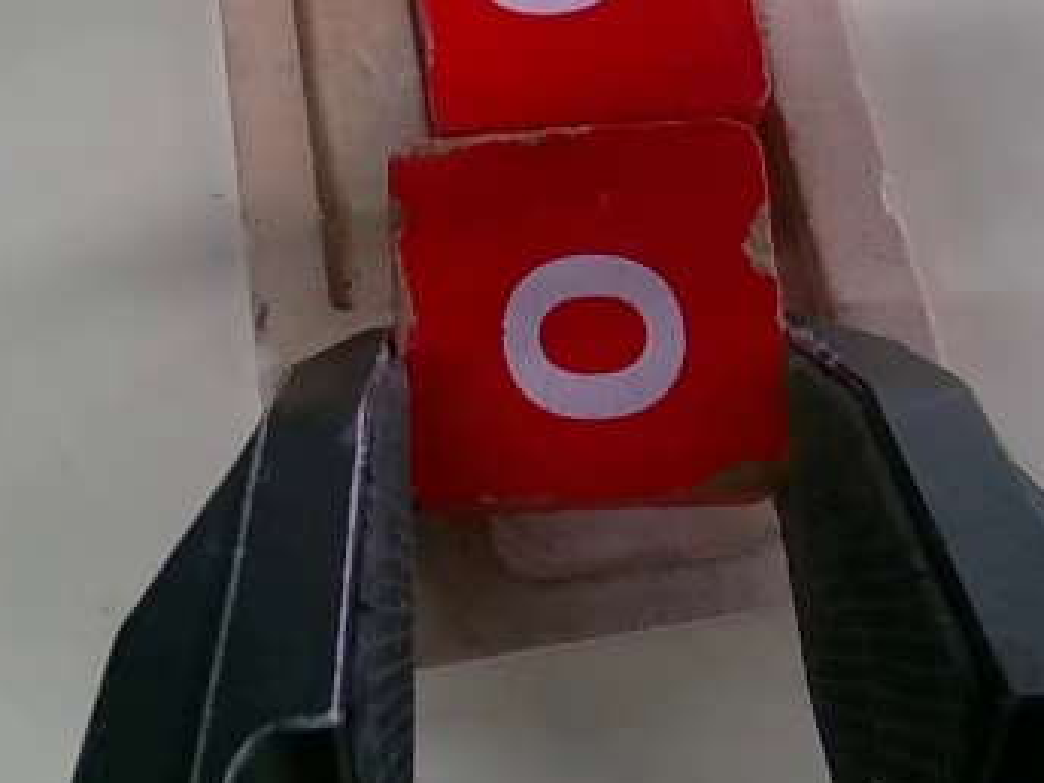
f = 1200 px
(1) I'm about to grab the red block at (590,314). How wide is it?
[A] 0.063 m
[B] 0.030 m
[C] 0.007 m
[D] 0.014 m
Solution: [B]
